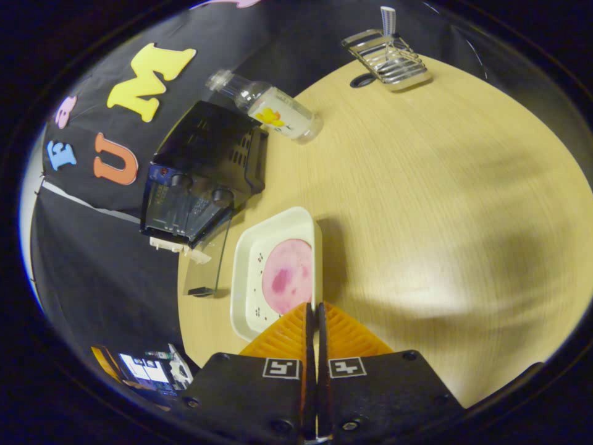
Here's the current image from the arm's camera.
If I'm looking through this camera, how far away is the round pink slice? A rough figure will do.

18 cm

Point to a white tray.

<243, 272>

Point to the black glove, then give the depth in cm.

no black glove in this image

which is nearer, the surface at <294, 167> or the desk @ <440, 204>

the desk @ <440, 204>

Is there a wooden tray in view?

nope

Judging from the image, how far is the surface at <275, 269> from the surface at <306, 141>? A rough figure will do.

20 cm

